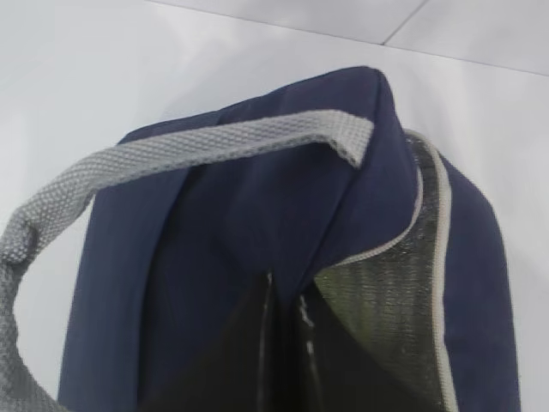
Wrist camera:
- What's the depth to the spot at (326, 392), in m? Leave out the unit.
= 0.06
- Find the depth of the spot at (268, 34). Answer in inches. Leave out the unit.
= 18
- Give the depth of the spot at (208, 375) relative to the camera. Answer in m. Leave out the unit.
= 0.07
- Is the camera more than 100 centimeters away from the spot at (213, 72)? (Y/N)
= N
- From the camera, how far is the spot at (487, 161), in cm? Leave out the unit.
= 51
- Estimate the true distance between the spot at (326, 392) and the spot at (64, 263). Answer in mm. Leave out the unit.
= 293
